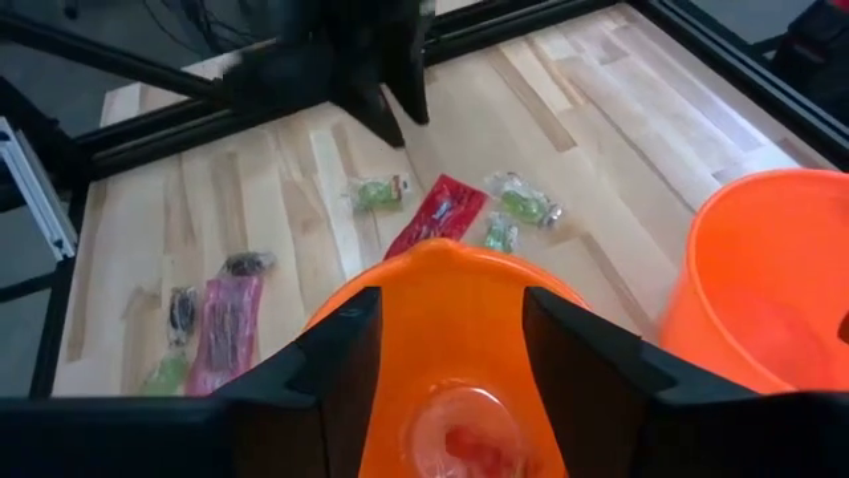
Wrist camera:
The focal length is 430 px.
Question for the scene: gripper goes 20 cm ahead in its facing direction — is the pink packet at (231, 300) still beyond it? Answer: Yes
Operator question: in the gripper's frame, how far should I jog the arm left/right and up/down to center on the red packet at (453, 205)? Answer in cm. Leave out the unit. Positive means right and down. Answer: 1.8, 6.2
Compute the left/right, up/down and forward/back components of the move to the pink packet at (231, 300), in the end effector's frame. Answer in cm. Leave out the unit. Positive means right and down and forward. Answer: -18.9, 13.9, 25.8
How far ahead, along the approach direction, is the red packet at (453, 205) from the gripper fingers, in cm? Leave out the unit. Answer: 31.0
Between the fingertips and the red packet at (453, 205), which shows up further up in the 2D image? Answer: The red packet at (453, 205)
